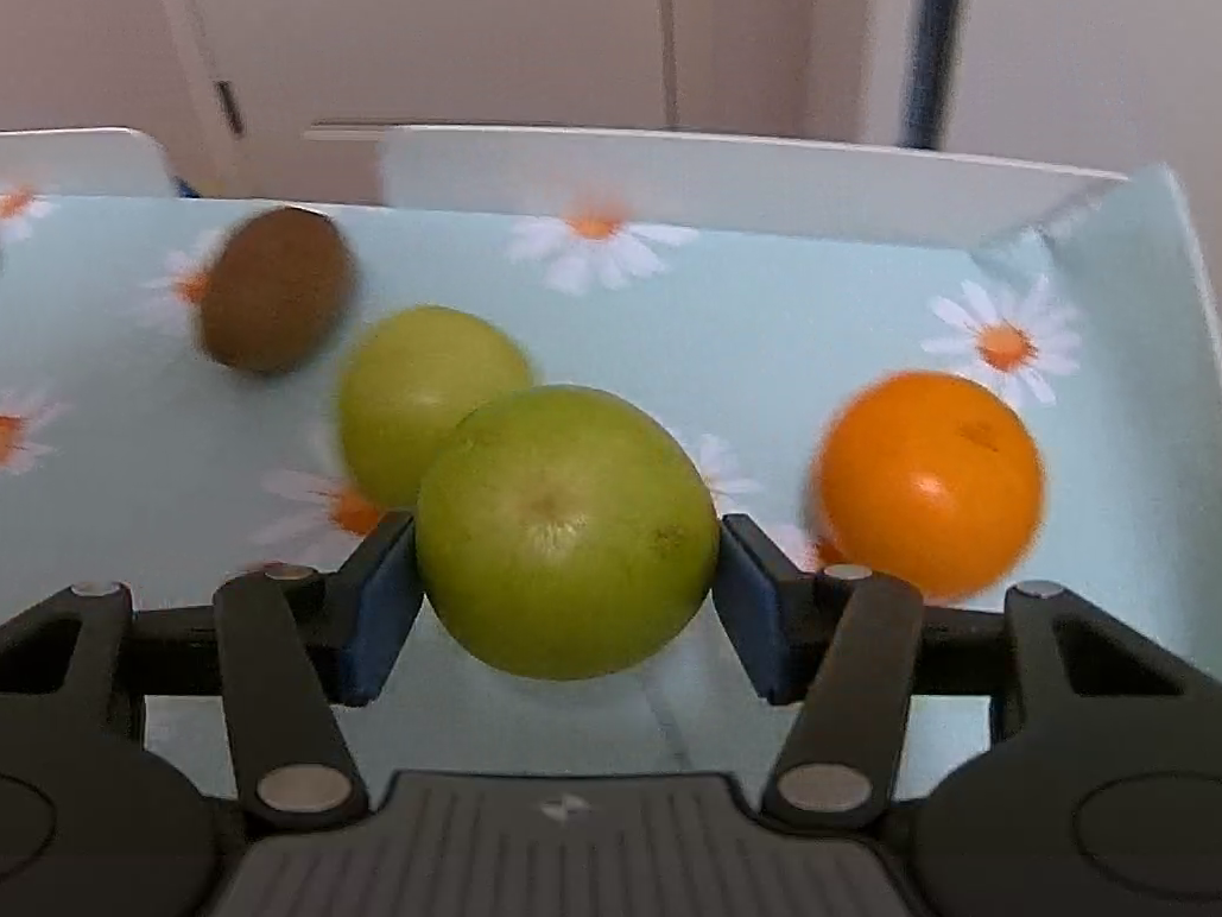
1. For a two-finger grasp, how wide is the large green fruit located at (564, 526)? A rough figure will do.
0.04 m
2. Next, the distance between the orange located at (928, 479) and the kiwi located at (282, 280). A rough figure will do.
0.20 m
